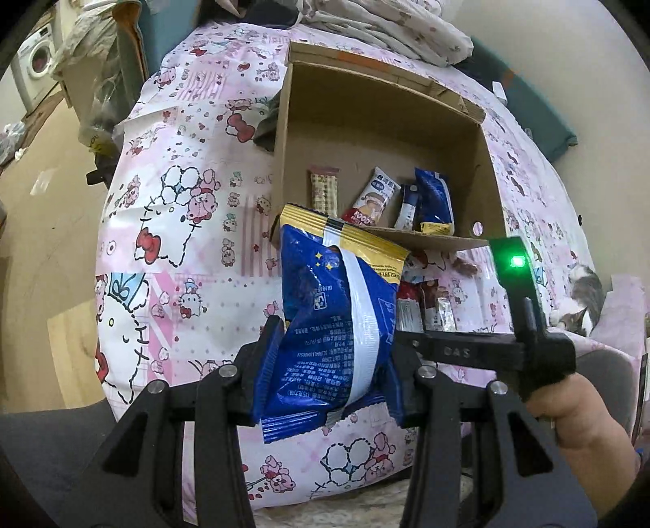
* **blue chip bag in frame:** Yes.
